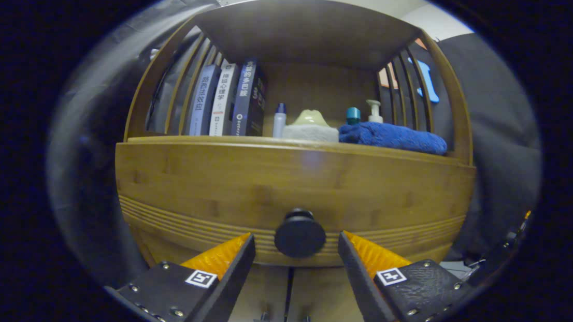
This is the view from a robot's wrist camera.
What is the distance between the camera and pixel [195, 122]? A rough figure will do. approx. 36 centimeters
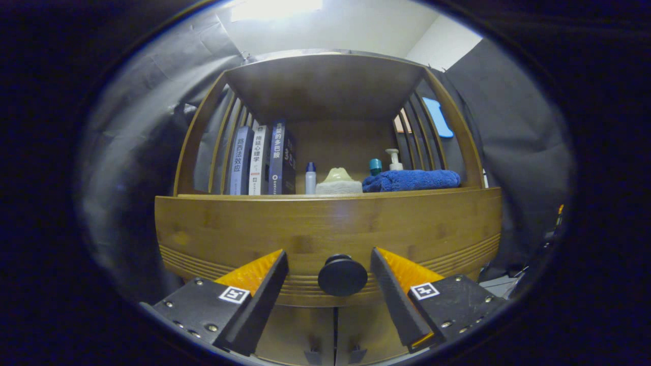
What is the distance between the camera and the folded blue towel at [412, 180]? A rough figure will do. approx. 25 centimeters
